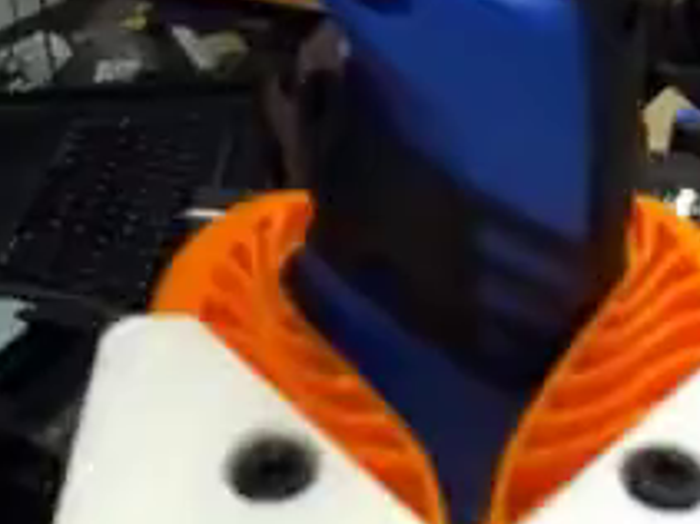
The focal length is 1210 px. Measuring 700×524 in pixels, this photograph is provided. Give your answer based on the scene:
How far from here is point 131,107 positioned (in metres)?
1.014

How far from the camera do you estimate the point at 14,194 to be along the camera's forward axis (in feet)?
2.963

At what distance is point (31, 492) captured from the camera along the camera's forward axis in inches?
15.38

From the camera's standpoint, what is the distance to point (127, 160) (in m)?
0.931

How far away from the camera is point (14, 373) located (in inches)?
16.62

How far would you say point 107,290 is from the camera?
0.786 m

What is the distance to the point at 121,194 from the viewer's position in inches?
34.97
